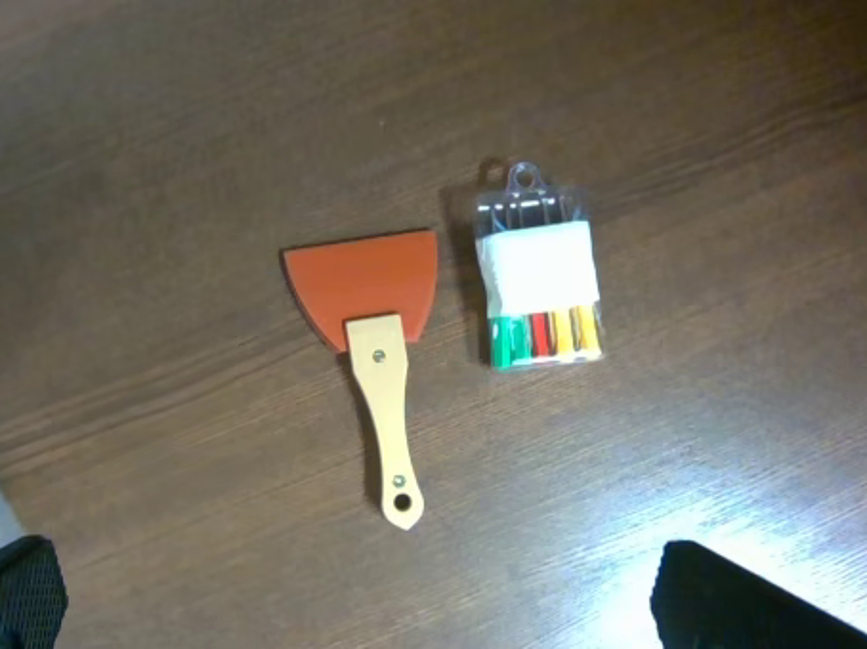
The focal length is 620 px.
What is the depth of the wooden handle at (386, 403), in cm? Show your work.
Actual size ≈ 13.0 cm
Opposite edges: (372, 317), (407, 530)
Size in the image = √((407 − 372)² + (530 − 317)²) = 216 px
Distance from the camera = focal length × actual size ÷ size in the image = 620 × 13.0 ÷ 216 = 37.3 cm
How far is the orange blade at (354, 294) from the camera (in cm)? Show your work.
Actual size ≈ 8.5 cm
Opposite edges: (301, 302), (433, 283)
Size in the image = √((433 − 301)² + (302 − 283)²) = 133 px
Distance from the camera = focal length × actual size ÷ size in the image = 620 × 8.5 ÷ 133 = 39.6 cm
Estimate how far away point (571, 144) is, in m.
0.41
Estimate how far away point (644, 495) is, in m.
0.39
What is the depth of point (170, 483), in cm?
38.8
